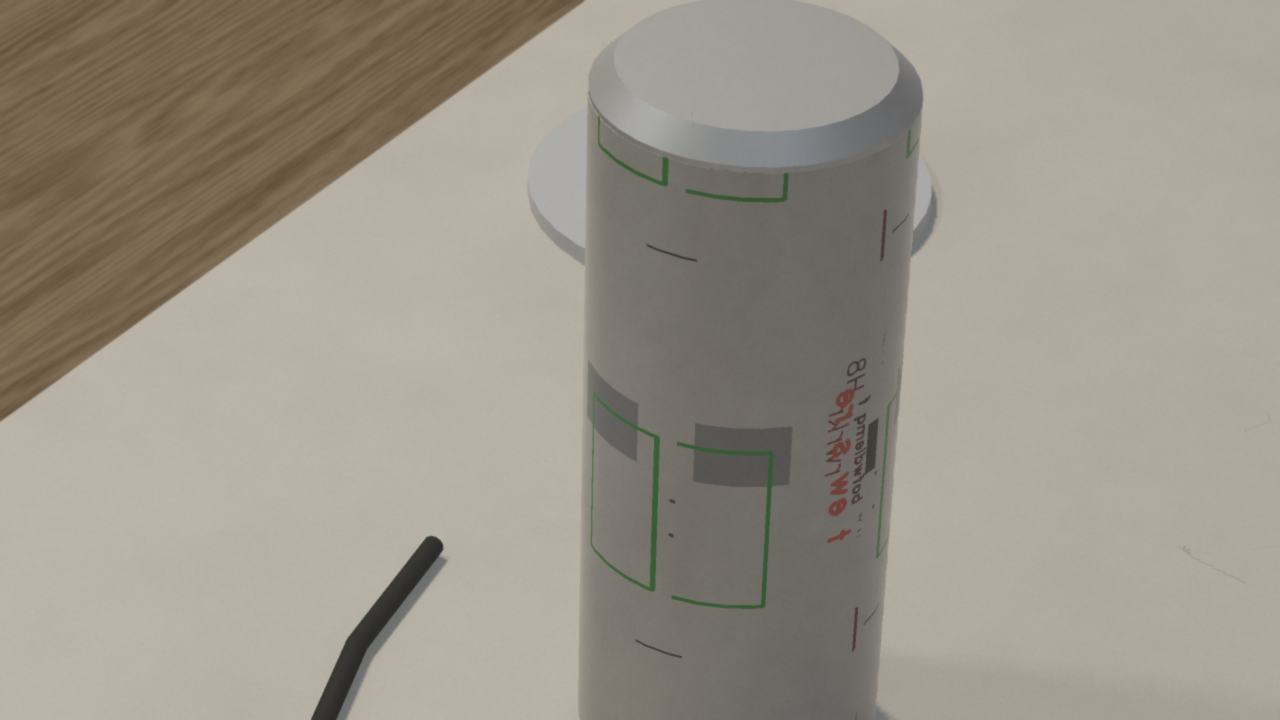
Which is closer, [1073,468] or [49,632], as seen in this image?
[49,632]

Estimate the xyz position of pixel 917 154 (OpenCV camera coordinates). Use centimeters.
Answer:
(4.4, -3.2, 53.1)

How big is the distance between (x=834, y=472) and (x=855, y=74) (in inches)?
2.59

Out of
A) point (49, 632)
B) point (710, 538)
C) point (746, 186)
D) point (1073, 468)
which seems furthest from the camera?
point (1073, 468)

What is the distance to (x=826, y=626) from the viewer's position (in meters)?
0.562

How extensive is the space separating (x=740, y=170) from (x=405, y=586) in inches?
5.93

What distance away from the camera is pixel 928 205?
75.0cm

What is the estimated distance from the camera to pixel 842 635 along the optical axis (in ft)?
1.858

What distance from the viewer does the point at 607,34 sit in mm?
824

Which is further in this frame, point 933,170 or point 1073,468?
point 933,170

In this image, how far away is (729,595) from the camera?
553 mm

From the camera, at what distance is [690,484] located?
542mm

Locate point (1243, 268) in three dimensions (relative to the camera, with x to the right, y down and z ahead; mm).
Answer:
(133, -20, 738)

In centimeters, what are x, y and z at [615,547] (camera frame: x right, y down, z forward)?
(-0.4, 3.1, 56.0)

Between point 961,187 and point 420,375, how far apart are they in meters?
0.144

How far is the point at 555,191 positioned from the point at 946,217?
0.288 ft

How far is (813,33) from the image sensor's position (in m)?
0.537

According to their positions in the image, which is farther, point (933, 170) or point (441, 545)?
point (933, 170)

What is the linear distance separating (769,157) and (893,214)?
0.028 m

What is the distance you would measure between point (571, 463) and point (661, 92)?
6.42 inches

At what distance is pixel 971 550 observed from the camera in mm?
648

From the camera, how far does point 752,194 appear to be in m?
0.511

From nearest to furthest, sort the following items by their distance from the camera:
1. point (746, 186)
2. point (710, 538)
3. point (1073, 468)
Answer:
point (746, 186) < point (710, 538) < point (1073, 468)
